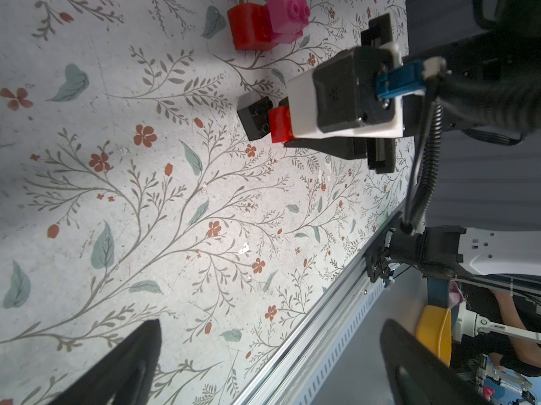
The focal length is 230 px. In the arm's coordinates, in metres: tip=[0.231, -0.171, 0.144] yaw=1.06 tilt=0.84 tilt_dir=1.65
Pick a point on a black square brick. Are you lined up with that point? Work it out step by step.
Black square brick: at (255, 117)
Spot straight below the gripper: (162, 261)
Error right in the image ≈ 0.087 m
Error up in the image ≈ 0.125 m
Image right, in the arm's axes = (cos(yaw), sin(yaw)) = (cos(1.06), sin(1.06)) = (0.489, 0.872)
Image up, in the arm's axes = (-sin(yaw), cos(yaw)) = (-0.872, 0.489)
Move = error right × image right + error up × image up = 0.087 × (0.489, 0.872) + 0.125 × (-0.872, 0.489) = (-0.066, 0.137) m
New position = tip + move = (0.231, -0.171) + (-0.066, 0.137) = (0.165, -0.034) m
Length of the move = √((-0.066)² + 0.137²) = 0.152 m
Lined up (within 0.02 m)? 0.152 ≥ 0.02, so no
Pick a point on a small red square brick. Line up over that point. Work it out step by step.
Small red square brick: at (280, 124)
Spot straight below the gripper: (162, 261)
Error right in the image ≈ 0.105 m
Error up in the image ≈ 0.117 m
Image right, in the arm's axes = (cos(yaw), sin(yaw)) = (cos(1.06), sin(1.06)) = (0.489, 0.872)
Image up, in the arm's axes = (-sin(yaw), cos(yaw)) = (-0.872, 0.489)
Move = error right × image right + error up × image up = 0.105 × (0.489, 0.872) + 0.117 × (-0.872, 0.489) = (-0.051, 0.149) m
New position = tip + move = (0.231, -0.171) + (-0.051, 0.149) = (0.180, -0.022) m
Length of the move = √((-0.051)² + 0.149²) = 0.157 m
Lined up before the move (within 0.02 m)? 0.157 ≥ 0.02, so no
